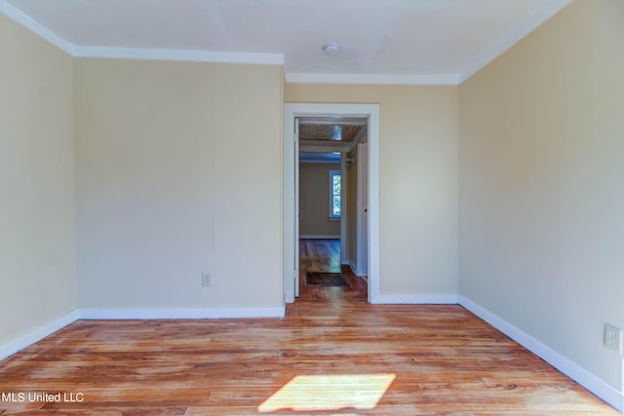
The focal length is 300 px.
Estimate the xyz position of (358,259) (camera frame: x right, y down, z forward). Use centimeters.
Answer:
(69, 77, 451)

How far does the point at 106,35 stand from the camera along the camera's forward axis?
7.95 feet

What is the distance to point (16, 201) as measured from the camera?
210 cm

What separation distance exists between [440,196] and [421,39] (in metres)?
1.50

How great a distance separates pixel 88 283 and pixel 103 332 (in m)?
0.52

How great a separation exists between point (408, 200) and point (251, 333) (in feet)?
6.52

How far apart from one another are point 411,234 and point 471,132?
114 centimetres

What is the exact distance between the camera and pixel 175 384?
1.73m

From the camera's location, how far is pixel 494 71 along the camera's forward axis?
8.35 ft

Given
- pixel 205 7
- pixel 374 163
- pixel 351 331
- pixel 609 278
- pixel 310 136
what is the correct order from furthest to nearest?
pixel 310 136 → pixel 374 163 → pixel 351 331 → pixel 205 7 → pixel 609 278

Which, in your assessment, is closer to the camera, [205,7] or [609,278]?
[609,278]

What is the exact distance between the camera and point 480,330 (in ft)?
8.15

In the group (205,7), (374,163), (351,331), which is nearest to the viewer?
(205,7)

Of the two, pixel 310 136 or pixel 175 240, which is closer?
pixel 175 240

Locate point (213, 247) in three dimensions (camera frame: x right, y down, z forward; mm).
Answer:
(-896, 362, 2740)

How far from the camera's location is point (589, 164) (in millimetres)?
1704

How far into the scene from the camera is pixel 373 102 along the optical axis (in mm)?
3127

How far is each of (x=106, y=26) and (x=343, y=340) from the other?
9.75 ft

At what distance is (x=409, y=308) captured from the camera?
3016 millimetres

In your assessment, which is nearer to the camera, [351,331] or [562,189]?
[562,189]

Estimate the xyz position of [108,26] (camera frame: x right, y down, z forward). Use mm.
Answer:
(-1535, -1369, 2285)

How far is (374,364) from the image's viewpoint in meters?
1.95

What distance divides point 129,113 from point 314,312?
8.11 feet
